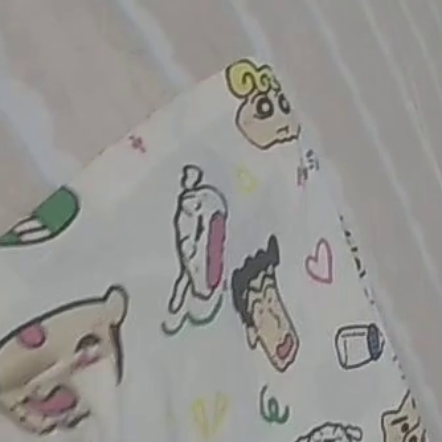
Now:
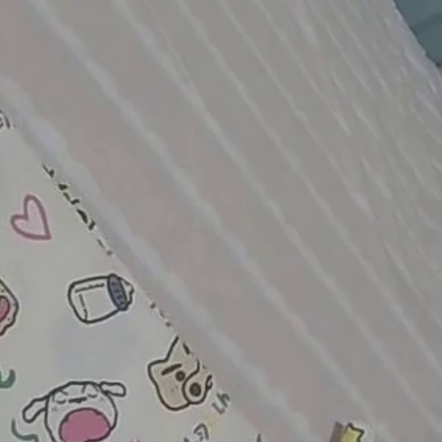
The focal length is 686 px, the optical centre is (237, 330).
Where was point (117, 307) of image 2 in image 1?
[370, 356]
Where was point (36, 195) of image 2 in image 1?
[327, 239]
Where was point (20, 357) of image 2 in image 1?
[294, 395]
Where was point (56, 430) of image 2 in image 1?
out of view
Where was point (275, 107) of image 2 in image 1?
out of view
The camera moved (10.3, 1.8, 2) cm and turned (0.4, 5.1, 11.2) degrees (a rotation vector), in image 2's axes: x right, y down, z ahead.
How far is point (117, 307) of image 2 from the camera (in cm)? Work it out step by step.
Match in image 1: (370, 356)
Lens distortion: small
Corrected for the turn = (370, 356) rotated by (-0.4, -5.1, -11.2) degrees = (311, 340)
Disparity in x = 311 - 117 = 194 px
Pixels from centre = 311 - 237 = 74 px
Depth = (focal length × move right - pixels from centre × move ahead) / disparity = (686 × 10.3 - 74 × 2) / 194 = (7065.8 - 148) / 194 = 6917.8 / 194 = 35.7 cm
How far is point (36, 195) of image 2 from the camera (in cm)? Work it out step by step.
Match in image 1: (327, 239)
Lens distortion: too large to triangulate
Estimated depth ≈ 32.2 cm
